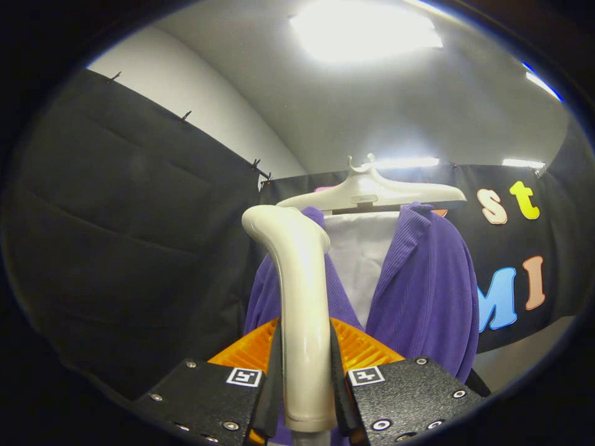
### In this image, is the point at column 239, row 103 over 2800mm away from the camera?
No.

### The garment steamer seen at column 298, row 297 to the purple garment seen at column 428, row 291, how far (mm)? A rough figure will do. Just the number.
188

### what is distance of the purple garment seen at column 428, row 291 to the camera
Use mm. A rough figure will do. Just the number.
200

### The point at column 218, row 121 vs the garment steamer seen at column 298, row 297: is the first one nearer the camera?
No.

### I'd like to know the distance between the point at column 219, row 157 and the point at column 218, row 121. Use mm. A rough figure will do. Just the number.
831

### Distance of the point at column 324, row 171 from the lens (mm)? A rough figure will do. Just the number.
3274

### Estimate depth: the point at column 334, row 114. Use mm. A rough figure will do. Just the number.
2042

